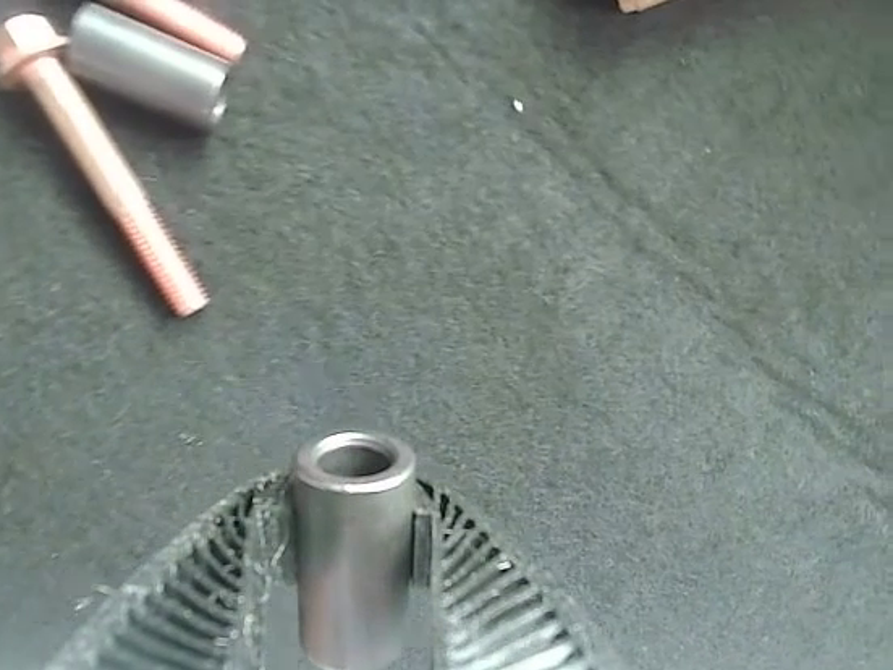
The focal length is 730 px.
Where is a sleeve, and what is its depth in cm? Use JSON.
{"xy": [347, 573], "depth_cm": 11.9}
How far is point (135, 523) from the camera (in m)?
0.19
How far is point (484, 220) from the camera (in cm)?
20.4
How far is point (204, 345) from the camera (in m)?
0.19
